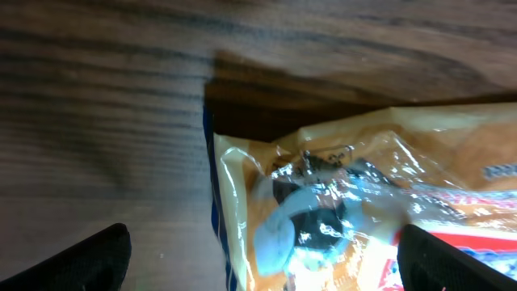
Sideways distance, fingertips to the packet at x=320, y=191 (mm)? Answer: Right 21 mm.
